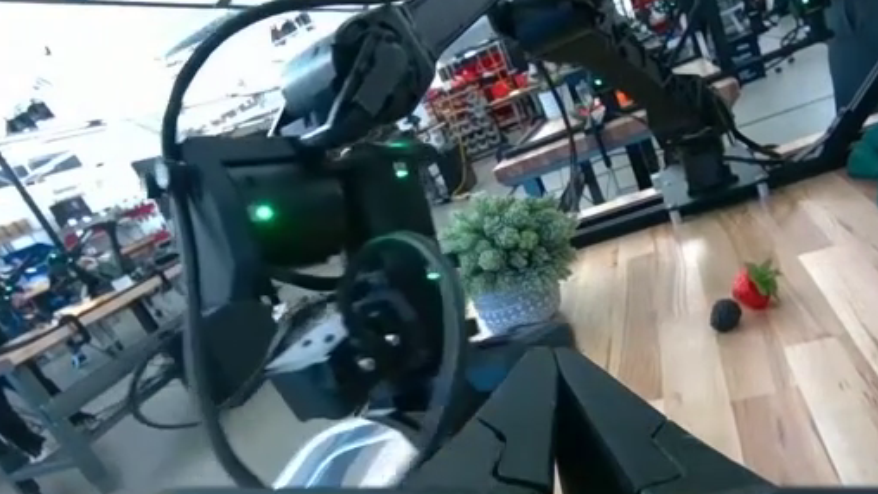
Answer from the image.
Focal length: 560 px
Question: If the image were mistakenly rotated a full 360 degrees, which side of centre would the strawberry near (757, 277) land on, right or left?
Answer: right

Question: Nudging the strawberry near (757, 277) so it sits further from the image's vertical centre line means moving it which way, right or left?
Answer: right

